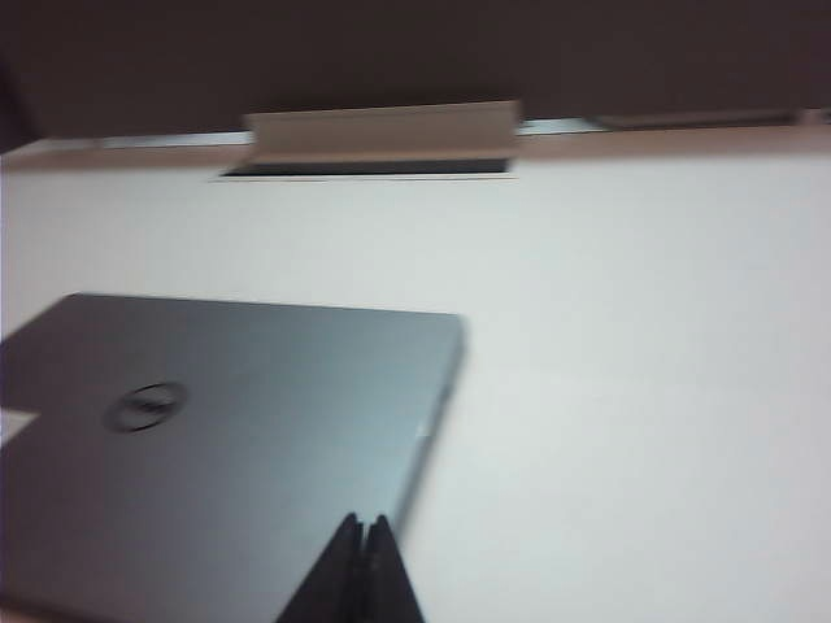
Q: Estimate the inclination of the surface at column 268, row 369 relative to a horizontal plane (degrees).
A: 0
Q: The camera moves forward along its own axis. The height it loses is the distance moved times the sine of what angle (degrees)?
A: 31
